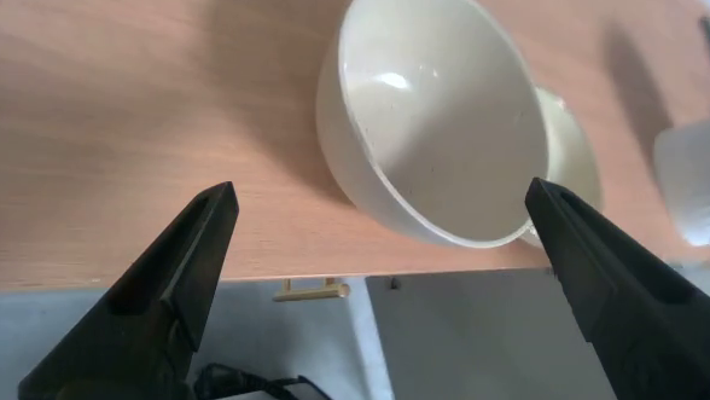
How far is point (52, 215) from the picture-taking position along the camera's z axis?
0.469 ft

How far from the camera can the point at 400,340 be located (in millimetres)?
895

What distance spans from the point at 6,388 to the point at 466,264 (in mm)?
826

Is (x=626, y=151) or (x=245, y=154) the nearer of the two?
(x=245, y=154)

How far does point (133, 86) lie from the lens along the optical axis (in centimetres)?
17.2

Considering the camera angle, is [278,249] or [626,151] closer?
[278,249]

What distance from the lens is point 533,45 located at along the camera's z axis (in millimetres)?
407

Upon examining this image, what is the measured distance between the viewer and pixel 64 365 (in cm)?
6.6

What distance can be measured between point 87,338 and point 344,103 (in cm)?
11.4

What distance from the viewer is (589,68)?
48.4cm

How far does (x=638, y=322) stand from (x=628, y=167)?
48.1 centimetres

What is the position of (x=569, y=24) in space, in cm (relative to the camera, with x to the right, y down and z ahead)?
(26.5, -21.6, 48.3)

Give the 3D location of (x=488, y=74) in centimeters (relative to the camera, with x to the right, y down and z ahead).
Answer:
(8.1, -7.6, 23.8)

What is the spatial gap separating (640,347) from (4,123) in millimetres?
205

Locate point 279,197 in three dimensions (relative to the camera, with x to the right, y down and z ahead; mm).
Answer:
(-38, -1, 197)

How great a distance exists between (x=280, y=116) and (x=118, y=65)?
76 millimetres

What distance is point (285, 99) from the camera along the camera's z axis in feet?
0.707

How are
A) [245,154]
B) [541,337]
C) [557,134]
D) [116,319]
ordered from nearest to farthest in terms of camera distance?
1. [116,319]
2. [245,154]
3. [557,134]
4. [541,337]

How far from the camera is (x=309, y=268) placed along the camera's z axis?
0.196 meters

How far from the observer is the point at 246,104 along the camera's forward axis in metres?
0.201

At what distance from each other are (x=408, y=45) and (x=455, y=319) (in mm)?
630

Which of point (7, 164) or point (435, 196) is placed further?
point (435, 196)

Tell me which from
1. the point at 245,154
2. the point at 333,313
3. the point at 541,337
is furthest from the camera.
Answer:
the point at 333,313
